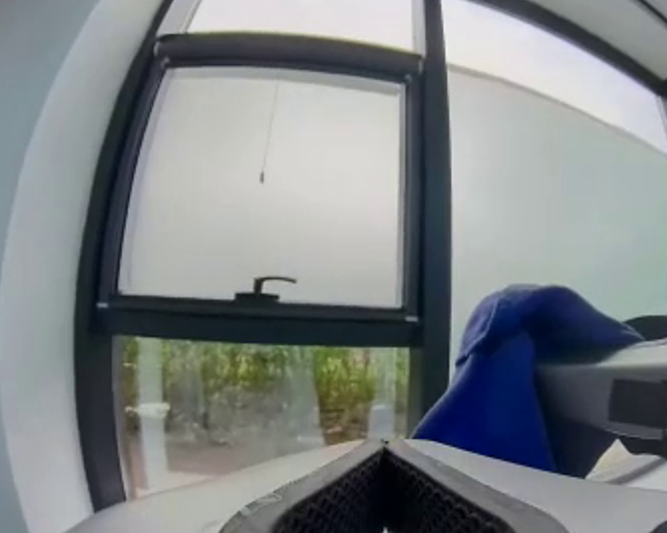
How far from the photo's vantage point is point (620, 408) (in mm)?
85

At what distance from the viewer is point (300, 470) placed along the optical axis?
8.0cm

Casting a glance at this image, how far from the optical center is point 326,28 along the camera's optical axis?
922mm

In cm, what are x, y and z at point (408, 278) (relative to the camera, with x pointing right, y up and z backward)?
(19.3, -3.0, -76.0)

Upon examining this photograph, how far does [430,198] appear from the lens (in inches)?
29.89

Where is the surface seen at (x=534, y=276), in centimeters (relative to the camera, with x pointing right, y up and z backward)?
(64.9, -2.5, -85.1)

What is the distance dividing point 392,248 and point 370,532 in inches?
30.23

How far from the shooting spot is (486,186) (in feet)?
2.882

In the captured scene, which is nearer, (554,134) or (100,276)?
(100,276)

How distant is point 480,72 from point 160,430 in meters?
1.642

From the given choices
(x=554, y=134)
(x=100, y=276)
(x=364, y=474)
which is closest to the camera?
(x=364, y=474)

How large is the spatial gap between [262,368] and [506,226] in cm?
86.6

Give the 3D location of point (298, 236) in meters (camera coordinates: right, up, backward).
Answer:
(-0.093, 0.080, -0.808)

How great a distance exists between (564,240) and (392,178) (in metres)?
0.660

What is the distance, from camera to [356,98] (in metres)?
0.872

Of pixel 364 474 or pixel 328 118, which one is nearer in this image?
pixel 364 474

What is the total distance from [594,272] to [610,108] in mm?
905

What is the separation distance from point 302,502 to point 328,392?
0.822 metres

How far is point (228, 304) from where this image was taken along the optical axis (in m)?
0.738

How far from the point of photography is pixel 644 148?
1014mm

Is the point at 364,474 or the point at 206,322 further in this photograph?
the point at 206,322

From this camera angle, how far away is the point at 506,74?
97.9 cm

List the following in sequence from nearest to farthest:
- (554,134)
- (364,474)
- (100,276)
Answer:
1. (364,474)
2. (100,276)
3. (554,134)
